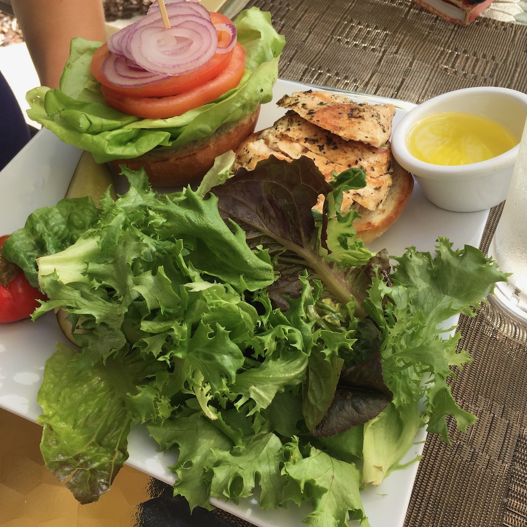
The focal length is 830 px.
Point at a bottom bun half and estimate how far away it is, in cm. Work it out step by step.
Position in the image: (190, 156)
Edges: (117, 170), (256, 126)
Size in pixels = sqrt((256 - 117)^2 + (170 - 126)^2) = 146 px
Actual size: about 9.4 cm
Distance from the camera = focal length * actual size / size in pixels = 830 * 9.4 / 146 = 53.4 cm
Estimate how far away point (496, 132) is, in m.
0.491
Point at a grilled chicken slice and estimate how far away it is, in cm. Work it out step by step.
Position in the image: (322, 155)
Edges: (254, 134), (389, 179)
Size in pixels = sqrt((389 - 254)^2 + (179 - 134)^2) = 142 px
Actual size: about 8.6 cm
Distance from the camera = focal length * actual size / size in pixels = 830 * 8.6 / 142 = 50.3 cm
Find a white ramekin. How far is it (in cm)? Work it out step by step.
Position in the image: (470, 175)
Edges: (433, 202), (503, 88)
Size in pixels = sqrt((503 - 433)^2 + (202 - 88)^2) = 134 px
Actual size: about 7.7 cm
Distance from the camera = focal length * actual size / size in pixels = 830 * 7.7 / 134 = 47.7 cm
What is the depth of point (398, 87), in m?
0.578
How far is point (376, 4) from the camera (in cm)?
62.5
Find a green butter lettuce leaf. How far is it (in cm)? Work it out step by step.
Position in the image: (149, 133)
Edges: (42, 124), (276, 70)
Size in pixels = sqrt((276 - 42)^2 + (124 - 70)^2) = 240 px
Actual size: about 15.2 cm
Distance from the camera = focal length * actual size / size in pixels = 830 * 15.2 / 240 = 52.6 cm
